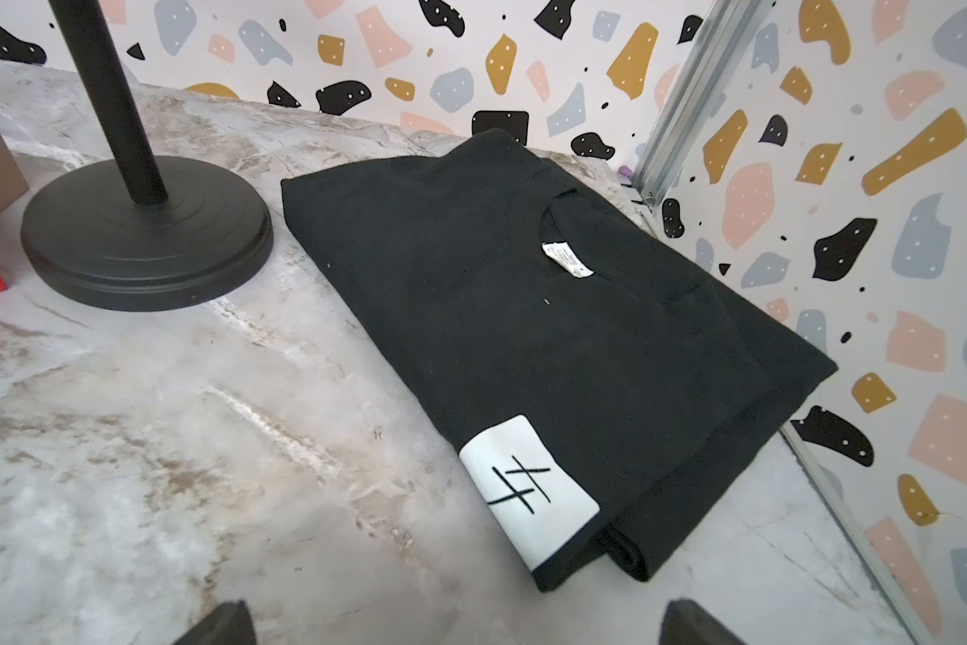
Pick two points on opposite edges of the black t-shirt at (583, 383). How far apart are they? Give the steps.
Physical size ≈ 27.3 cm
Edges: (339, 166), (715, 501)
Size in the image = √((715 − 339)² + (501 − 166)²) = 504 px
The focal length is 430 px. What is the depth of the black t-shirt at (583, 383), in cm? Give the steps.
Distance = focal length × physical size / size in the image = 430 × 27.3 / 504 = 23.3 cm
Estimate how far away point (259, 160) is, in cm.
30.6
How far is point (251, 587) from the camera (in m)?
0.147
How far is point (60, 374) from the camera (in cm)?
17.9
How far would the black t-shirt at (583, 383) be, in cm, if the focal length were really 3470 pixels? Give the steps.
Distance = focal length × physical size / size in the image = 3470 × 27.3 / 504 = 188.0 cm
